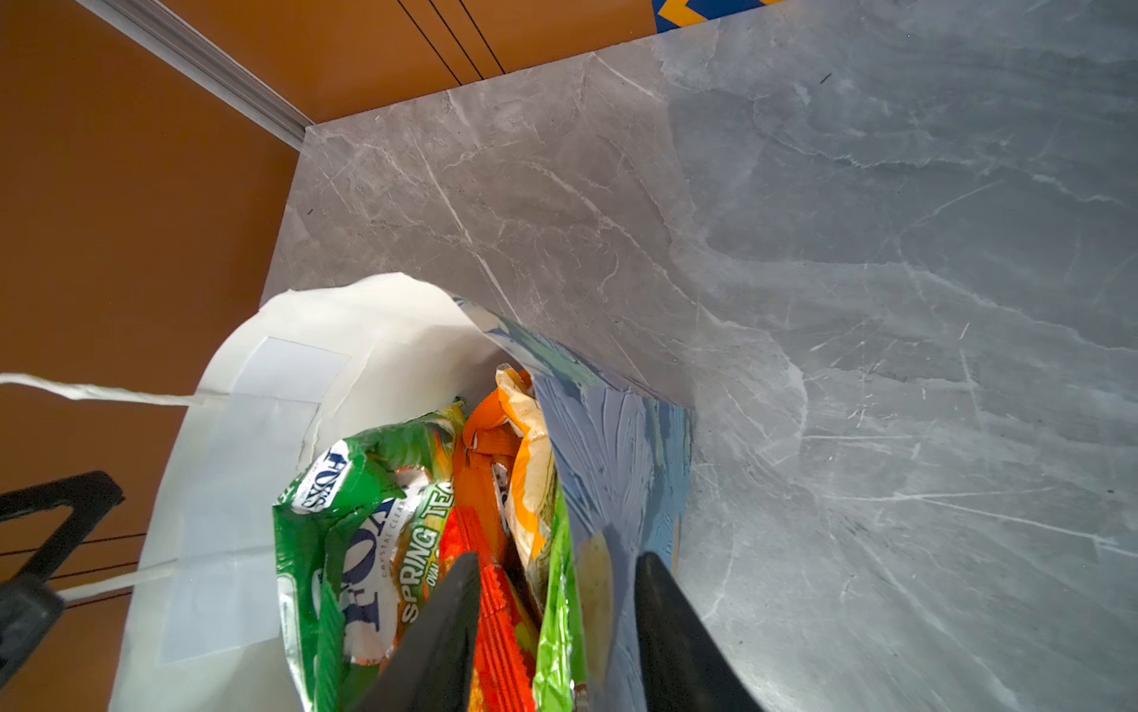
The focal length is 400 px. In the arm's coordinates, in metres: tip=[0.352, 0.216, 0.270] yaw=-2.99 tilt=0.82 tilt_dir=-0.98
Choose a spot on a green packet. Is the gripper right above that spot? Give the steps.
Green packet: pixel (393, 512)
Going straight down, the gripper lands at: (691, 498)
Error right in the image ≈ -0.097 m
Error up in the image ≈ 0.005 m, ignoring height (the point only appears below the landing spot because of the viewpoint)
Image right, in the arm's axes = (cos(yaw), sin(yaw)) = (cos(-2.99), sin(-2.99)) = (-0.989, -0.151)
Image up, in the arm's axes = (-sin(yaw), cos(yaw)) = (0.151, -0.989)
Move = error right × image right + error up × image up = -0.097 × (-0.989, -0.151) + 0.005 × (0.151, -0.989) = (0.097, 0.010) m
New position = tip + move = (0.352, 0.216) + (0.097, 0.010) = (0.449, 0.226) m
Length of the move = √(0.097² + 0.010²) = 0.098 m
Lined up (within 0.02 m)? 0.098 ≥ 0.02, so no
